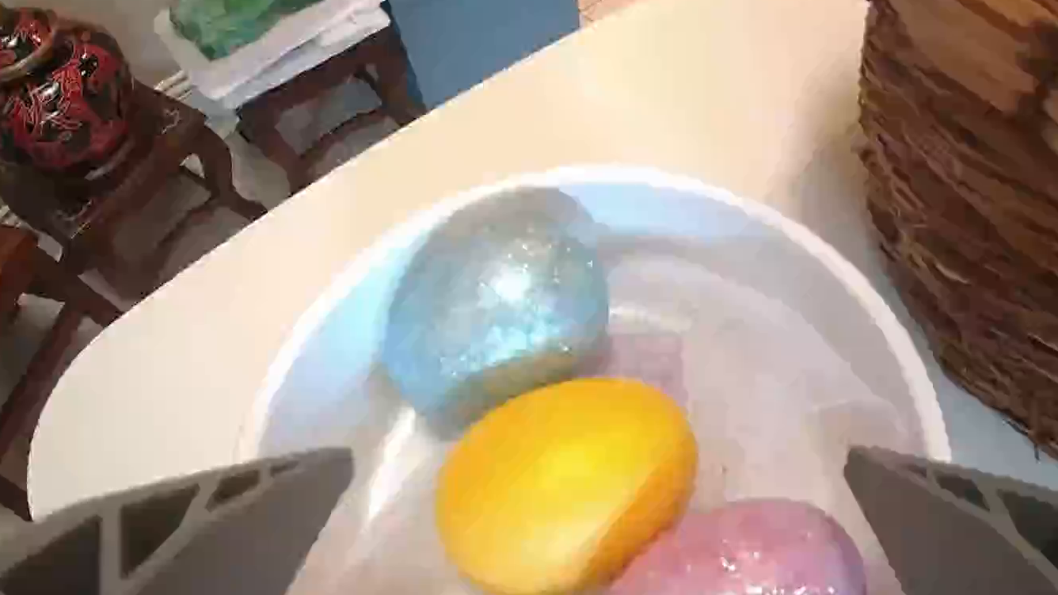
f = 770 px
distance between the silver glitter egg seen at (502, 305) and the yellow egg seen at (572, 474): 3.9 cm
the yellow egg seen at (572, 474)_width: 5.1 cm
